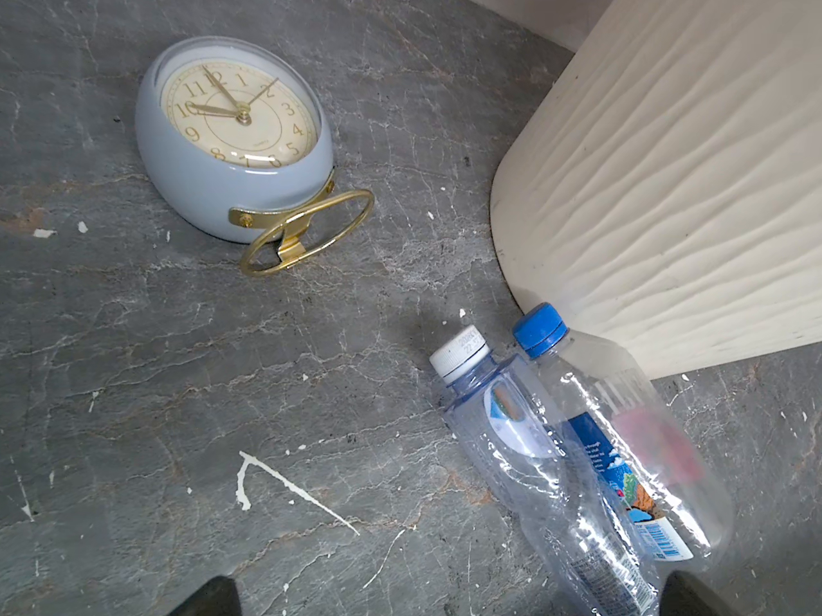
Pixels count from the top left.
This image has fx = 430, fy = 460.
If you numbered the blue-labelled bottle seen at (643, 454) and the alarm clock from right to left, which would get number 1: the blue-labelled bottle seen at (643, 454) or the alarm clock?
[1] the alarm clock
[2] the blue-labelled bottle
[2]
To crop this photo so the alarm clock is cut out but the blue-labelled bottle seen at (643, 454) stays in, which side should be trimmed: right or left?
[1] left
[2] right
[1]
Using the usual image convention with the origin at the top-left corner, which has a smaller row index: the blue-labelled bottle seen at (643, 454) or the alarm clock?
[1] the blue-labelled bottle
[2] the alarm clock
[2]
